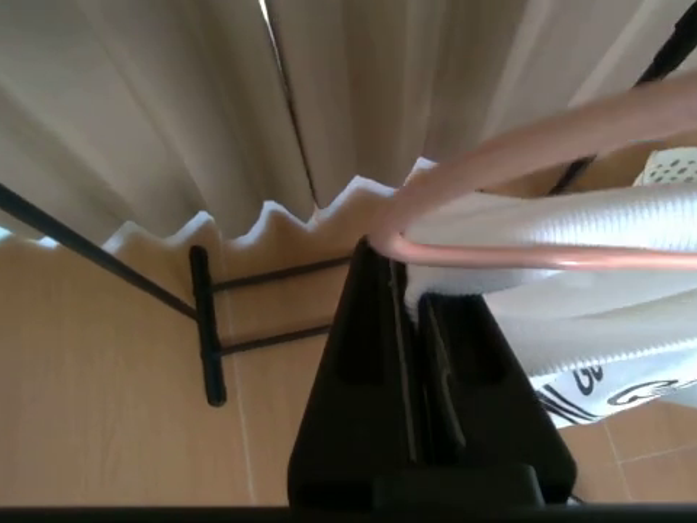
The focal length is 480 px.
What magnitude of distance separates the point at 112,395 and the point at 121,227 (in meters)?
0.43

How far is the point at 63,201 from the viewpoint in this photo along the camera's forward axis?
3.493 feet

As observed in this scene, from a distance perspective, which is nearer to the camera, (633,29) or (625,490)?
(633,29)

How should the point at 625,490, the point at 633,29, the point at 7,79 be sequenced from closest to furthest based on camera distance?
the point at 7,79, the point at 633,29, the point at 625,490

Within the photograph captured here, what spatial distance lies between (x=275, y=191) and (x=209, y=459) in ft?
2.13

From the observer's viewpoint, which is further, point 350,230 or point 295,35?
point 350,230

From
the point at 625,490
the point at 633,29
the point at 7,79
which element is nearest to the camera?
the point at 7,79

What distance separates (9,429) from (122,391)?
0.26 metres

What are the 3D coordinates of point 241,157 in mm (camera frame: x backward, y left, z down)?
(-1040, 231, -227)

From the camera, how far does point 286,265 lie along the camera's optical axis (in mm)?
1248

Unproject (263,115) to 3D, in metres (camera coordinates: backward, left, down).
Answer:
(-0.893, 0.158, -0.274)

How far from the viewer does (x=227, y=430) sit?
1.11 metres

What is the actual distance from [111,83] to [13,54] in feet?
0.44

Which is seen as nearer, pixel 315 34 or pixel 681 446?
pixel 315 34

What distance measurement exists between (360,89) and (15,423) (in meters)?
1.10

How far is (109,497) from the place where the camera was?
1.06 meters

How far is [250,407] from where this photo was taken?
3.688 ft

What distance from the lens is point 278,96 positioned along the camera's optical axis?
83.3 cm

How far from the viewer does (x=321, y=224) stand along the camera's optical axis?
128.5 cm

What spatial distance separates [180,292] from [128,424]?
0.33 metres

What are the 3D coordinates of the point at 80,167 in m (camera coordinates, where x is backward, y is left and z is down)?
(-0.951, 0.528, -0.186)

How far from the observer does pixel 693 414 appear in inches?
42.23

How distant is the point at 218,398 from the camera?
3.674 feet
